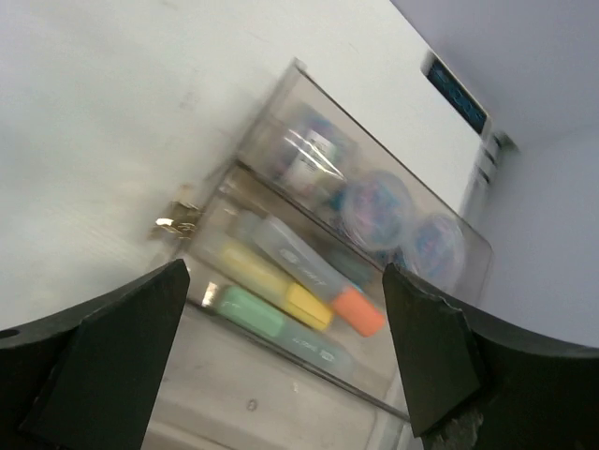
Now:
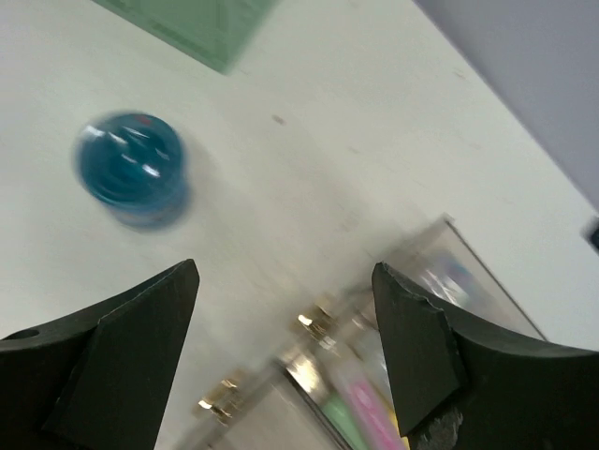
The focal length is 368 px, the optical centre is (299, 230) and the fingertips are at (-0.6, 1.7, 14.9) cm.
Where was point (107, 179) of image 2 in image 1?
out of view
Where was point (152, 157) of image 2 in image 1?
out of view
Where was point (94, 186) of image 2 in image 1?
out of view
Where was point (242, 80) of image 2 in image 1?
out of view
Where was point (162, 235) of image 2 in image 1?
out of view
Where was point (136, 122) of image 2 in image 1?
out of view
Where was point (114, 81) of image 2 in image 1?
out of view
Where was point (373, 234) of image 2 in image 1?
[221, 107]
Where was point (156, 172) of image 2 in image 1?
out of view
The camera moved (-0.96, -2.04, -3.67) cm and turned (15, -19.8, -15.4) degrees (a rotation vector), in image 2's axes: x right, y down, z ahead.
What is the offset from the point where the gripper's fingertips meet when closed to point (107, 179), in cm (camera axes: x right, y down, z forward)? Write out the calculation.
In image 1: out of view, so can't triangulate
Estimated depth ~ 21.7 cm
Right of the camera ~ -11.5 cm
Down from the camera ~ -3.0 cm
From the fingertips = (right, down, depth) - fingertips = (-11.5, -3.0, 21.7) - (-0.6, 1.7, 14.9) = (-10.9, -4.7, 6.8) cm
Would the fingertips close on that exact spot? no
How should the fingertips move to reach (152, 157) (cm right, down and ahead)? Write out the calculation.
In image 1: out of view, so can't triangulate
Estimated depth ~ 22.8 cm
Right of the camera = (x - centre x) * depth / focal length = (152 - 299) * 22.8 / 368 = -9.1 cm
Down from the camera = (y - centre y) * depth / focal length = (157 - 230) * 22.8 / 368 = -4.5 cm
From the fingertips = (right, down, depth) - fingertips = (-9.1, -4.5, 22.8) - (-0.6, 1.7, 14.9) = (-8.5, -6.2, 7.9) cm
Would the fingertips close on that exact spot? no
